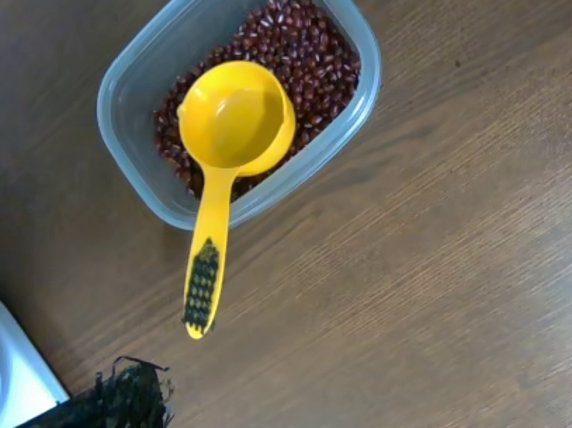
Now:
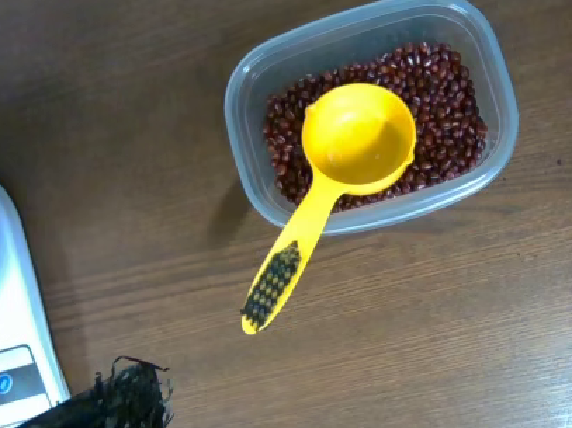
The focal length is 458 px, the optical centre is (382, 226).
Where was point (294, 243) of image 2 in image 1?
[208, 240]
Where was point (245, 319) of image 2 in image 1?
[189, 326]
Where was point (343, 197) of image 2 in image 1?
[246, 180]
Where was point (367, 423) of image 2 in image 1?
[368, 382]
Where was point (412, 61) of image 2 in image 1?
[266, 22]
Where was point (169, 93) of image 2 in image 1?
[81, 144]
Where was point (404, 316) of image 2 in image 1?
[364, 271]
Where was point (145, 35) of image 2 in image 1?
[40, 99]
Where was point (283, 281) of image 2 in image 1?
[210, 279]
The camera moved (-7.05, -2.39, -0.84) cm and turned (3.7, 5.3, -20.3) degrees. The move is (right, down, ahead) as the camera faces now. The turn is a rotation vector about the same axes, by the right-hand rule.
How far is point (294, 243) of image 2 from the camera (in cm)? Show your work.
Same point in image 1: (208, 240)
Lens distortion: small
With the camera's turn undone = (208, 240) rotated by (-3.7, -5.3, 20.3) degrees = (160, 199)
Shift in x = 160 - 294 = -134 px
Pixels from centre = 160 - 382 = -222 px
Depth = (focal length * move right - pixels from centre * move ahead) / shift = (458 * (-7.05) - (-222) * (-0.84)) / (-134) = (-3228.9 - 186.48) / (-134) = -3415.38 / (-134) = 25.5 cm
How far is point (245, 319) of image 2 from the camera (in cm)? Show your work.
Same point in image 1: (189, 326)
Lens distortion: small
With the camera's turn undone = (189, 326) rotated by (-3.7, -5.3, 20.3) degrees = (105, 277)
Shift in x = 105 - 245 = -140 px
Pixels from centre = 105 - 382 = -277 px
Depth = (focal length * move right - pixels from centre * move ahead) / shift = (458 * (-7.05) - (-277) * (-0.84)) / (-140) = (-3228.9 - 232.68) / (-140) = -3461.58 / (-140) = 24.7 cm
